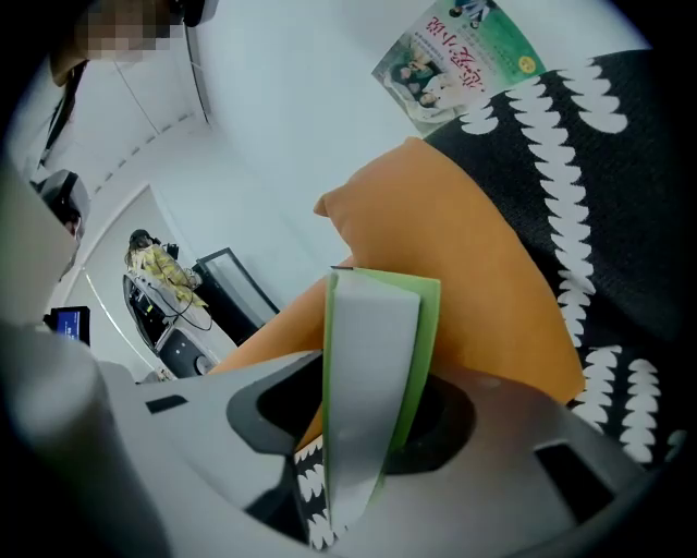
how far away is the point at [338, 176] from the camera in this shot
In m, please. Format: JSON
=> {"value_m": 1.225}
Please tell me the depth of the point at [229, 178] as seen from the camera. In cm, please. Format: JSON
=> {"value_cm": 146.8}
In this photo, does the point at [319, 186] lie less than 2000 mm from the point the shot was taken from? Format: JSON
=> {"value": true}
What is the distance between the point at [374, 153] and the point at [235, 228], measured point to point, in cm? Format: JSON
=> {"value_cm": 159.0}
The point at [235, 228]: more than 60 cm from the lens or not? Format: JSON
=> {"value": true}
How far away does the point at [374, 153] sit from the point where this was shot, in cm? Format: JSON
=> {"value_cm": 104.9}
